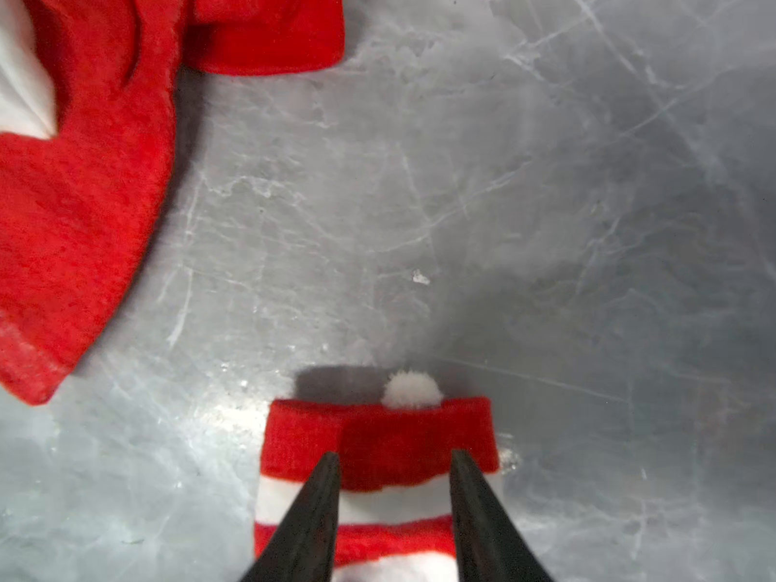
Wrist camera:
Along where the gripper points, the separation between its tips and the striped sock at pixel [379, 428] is 1.0 cm.
